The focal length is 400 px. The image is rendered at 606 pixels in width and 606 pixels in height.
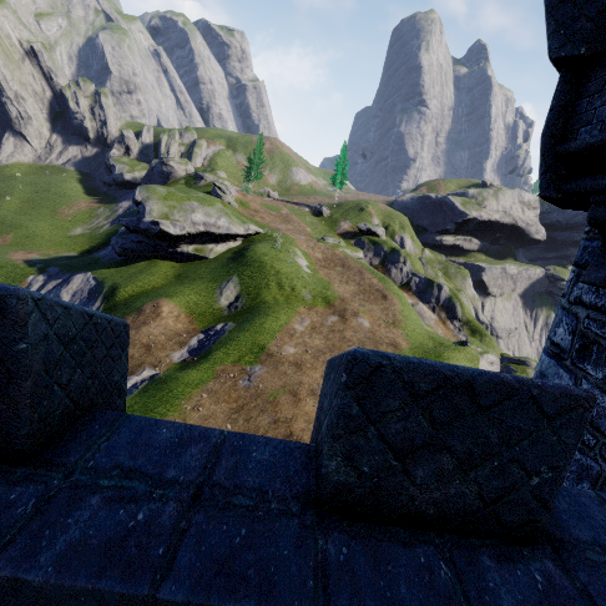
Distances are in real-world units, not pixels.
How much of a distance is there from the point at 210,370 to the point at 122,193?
179 feet

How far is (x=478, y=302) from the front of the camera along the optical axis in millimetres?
61672

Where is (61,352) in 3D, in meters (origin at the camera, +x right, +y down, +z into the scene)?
(-1.42, 0.30, 2.42)

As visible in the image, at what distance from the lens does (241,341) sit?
29386 mm

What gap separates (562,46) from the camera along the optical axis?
13.4 feet

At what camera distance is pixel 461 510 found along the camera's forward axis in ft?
7.18

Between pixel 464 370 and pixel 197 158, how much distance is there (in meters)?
77.7

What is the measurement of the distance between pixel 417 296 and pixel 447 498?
49.2m

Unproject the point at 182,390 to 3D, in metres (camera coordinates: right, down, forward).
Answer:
(-7.22, 5.33, 24.25)

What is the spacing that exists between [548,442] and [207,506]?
187cm

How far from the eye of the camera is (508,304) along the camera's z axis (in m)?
70.5

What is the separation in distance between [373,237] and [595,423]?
5629 cm

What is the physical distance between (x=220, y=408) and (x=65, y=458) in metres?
21.7

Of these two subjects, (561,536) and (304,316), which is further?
(304,316)

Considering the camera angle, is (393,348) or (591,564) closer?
(591,564)

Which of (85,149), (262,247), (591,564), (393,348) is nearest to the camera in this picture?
(591,564)

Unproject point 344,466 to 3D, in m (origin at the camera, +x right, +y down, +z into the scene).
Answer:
(0.23, 0.91, 2.16)

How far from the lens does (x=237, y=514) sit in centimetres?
211

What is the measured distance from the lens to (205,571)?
5.75ft

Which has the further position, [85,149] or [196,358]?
[85,149]

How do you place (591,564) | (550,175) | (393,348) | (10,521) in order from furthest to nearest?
(393,348) → (550,175) → (591,564) → (10,521)

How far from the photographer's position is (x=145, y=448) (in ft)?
8.29

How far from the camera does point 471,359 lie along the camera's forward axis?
31405 millimetres
